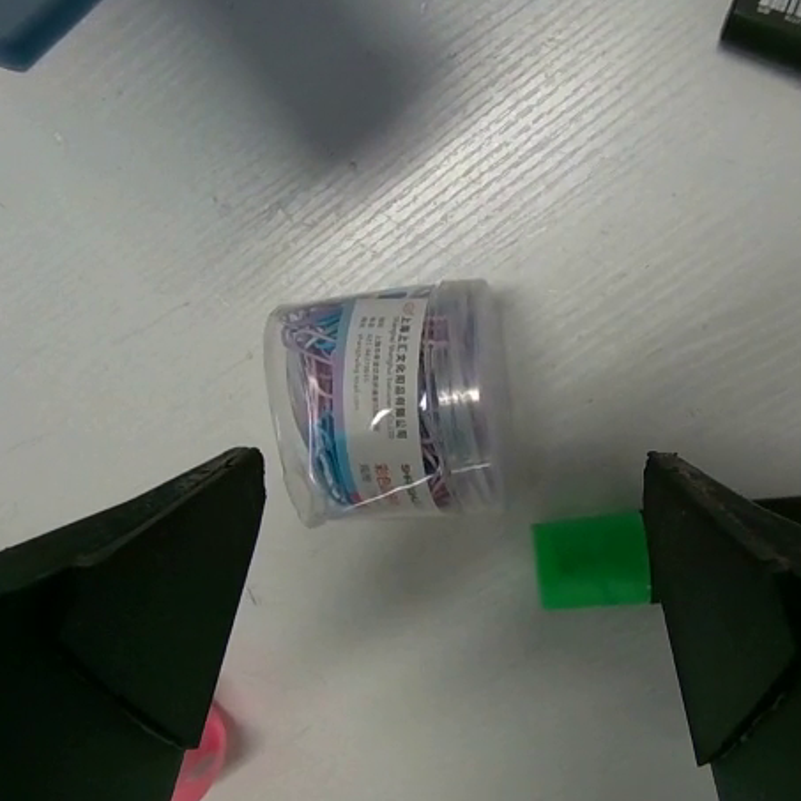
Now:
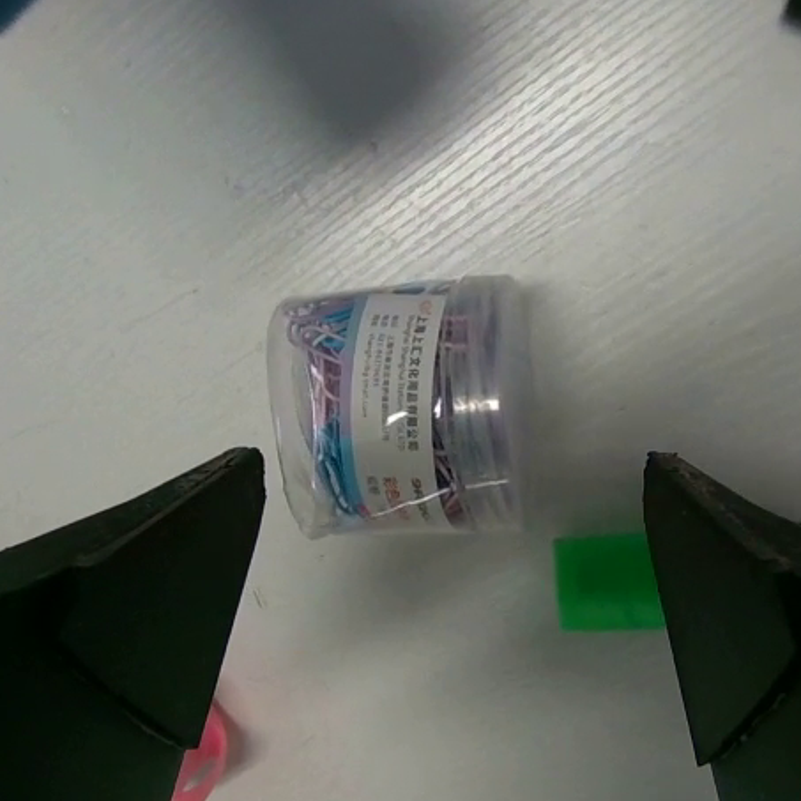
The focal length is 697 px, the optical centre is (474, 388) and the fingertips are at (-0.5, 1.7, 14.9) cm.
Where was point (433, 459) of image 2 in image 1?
[420, 447]
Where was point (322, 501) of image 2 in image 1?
[317, 492]
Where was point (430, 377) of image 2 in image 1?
[415, 372]
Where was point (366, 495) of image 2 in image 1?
[360, 483]
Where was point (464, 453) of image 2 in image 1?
[449, 440]
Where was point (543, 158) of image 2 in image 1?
[510, 173]
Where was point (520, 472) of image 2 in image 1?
[501, 456]
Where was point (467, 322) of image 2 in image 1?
[447, 322]
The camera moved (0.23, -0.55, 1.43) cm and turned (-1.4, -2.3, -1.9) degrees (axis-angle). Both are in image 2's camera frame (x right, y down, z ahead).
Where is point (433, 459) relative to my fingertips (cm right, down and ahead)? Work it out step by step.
Match in image 1: (420, 447)
Lens distortion: small
With the camera's turn undone = (420, 447) rotated by (1.4, 2.3, 1.9) degrees = (447, 428)
Parallax in y = 428 - 459 = -31 px
Pixels from centre = 428 - 388 = 40 px
Depth = (focal length * move down - pixels from centre * move ahead) / parallax = (697 * (-0.55) - 40 * 1.43) / (-31) = (-383.35 - 57.2) / (-31) = -440.55 / (-31) = 14.2 cm
Right of the camera = (x - centre x) * depth / focal length = (433 - 474) * 14.2 / 697 = -0.8 cm
Down from the camera = (y - centre y) * depth / focal length = (459 - 388) * 14.2 / 697 = 1.4 cm
Offset = (right, down, depth) - fingertips = (-0.8, 1.4, 14.2) - (-0.5, 1.7, 14.9) = (-0.3, -0.3, -0.7) cm
Would closing now pinch that exact spot? yes
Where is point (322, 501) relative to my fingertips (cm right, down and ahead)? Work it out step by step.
Match in image 1: (317, 492)
Lens distortion: small
With the camera's turn undone = (317, 492) rotated by (1.4, 2.3, 1.9) degrees = (344, 469)
Parallax in y = 469 - 501 = -32 px
Pixels from centre = 469 - 388 = 81 px
Depth = (focal length * move down - pixels from centre * move ahead) / parallax = (697 * (-0.55) - 81 * 1.43) / (-32) = (-383.35 - 115.83) / (-32) = -499.18 / (-32) = 15.6 cm
Right of the camera = (x - centre x) * depth / focal length = (322 - 474) * 15.6 / 697 = -3.4 cm
Down from the camera = (y - centre y) * depth / focal length = (501 - 388) * 15.6 / 697 = 2.5 cm
Offset = (right, down, depth) - fingertips = (-3.4, 2.5, 15.6) - (-0.5, 1.7, 14.9) = (-2.9, 0.8, 0.7) cm
Would closing now pinch that exact spot? maybe
